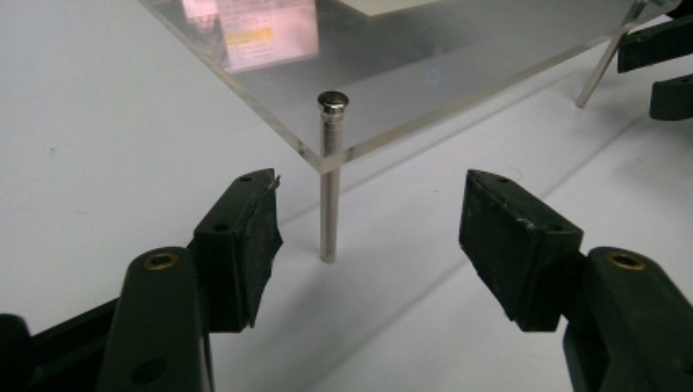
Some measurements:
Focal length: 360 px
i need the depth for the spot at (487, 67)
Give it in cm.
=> 12.5 cm.
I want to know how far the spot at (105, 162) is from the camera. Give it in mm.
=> 144 mm.
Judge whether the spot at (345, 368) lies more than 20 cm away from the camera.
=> No.
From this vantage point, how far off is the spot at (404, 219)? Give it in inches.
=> 6.2 in.
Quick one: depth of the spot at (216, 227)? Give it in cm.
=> 7.4 cm.
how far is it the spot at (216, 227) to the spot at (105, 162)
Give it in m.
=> 0.103 m.
